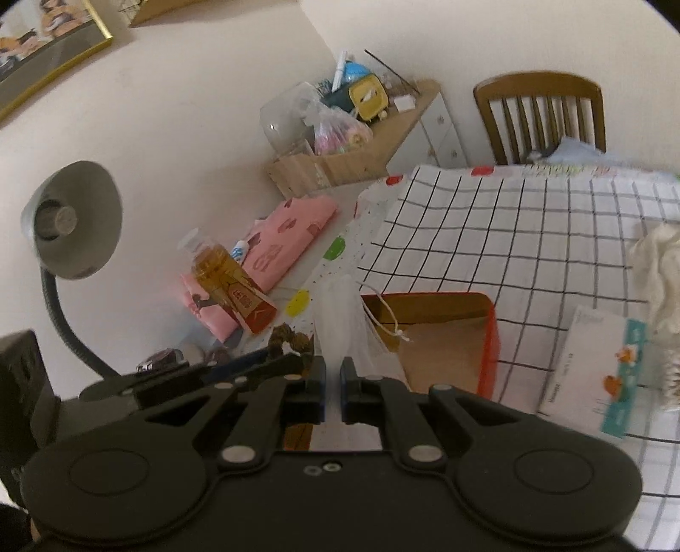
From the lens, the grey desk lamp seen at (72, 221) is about 28.2 centimetres away.
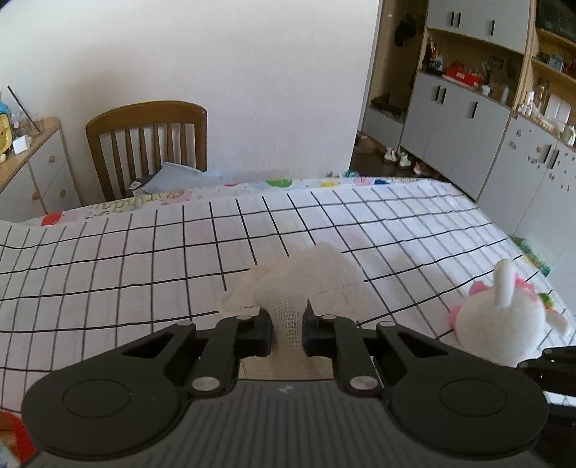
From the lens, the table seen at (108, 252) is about 27.6 centimetres away.
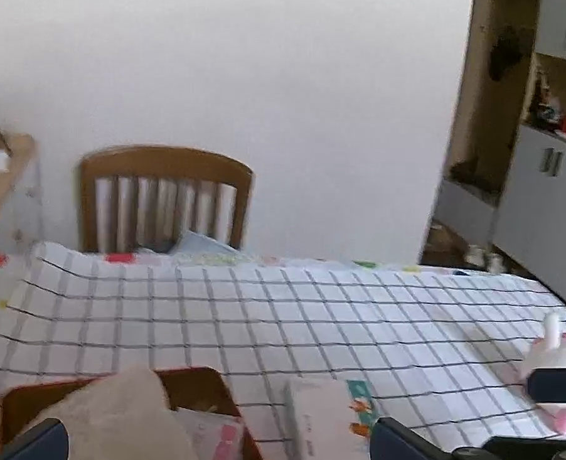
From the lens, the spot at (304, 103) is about 133.6 centimetres away.
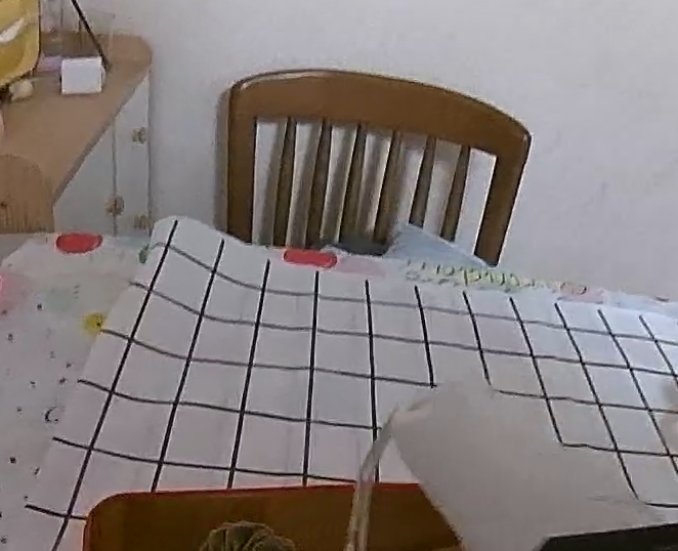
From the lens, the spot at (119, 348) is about 45.2 centimetres away.
